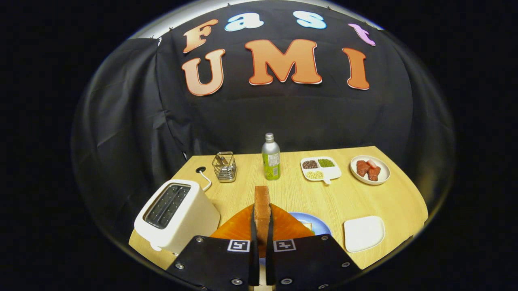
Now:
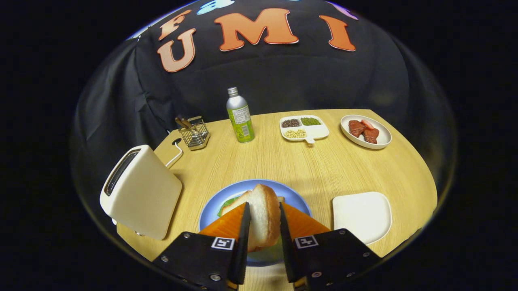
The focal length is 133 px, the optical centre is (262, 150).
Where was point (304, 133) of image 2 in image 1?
[321, 175]
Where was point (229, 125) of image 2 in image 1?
[255, 162]
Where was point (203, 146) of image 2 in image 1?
[233, 180]
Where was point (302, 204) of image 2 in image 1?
[326, 228]
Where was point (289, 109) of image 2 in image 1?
[306, 147]
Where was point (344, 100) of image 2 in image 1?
[353, 138]
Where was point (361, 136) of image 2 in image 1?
[366, 175]
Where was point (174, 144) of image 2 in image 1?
[198, 171]
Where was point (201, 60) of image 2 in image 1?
[229, 89]
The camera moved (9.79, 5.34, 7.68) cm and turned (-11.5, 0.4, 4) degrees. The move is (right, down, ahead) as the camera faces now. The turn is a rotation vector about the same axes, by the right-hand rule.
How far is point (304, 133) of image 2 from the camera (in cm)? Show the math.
In image 1: (321, 175)
Lens distortion: too large to triangulate
Depth by eye ≈ 41.2 cm
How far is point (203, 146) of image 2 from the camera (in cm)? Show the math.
In image 1: (233, 180)
Lens distortion: too large to triangulate
Depth by eye ≈ 44.6 cm
